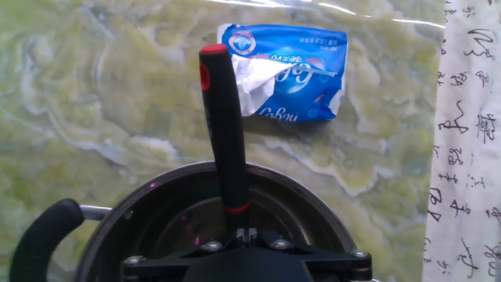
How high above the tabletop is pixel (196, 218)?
about 20 millimetres
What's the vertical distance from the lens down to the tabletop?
about 420 millimetres
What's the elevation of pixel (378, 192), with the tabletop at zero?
about 0 millimetres
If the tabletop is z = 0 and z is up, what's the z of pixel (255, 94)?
about 50 millimetres
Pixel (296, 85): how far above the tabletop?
about 46 millimetres
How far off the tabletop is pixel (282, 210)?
about 82 millimetres
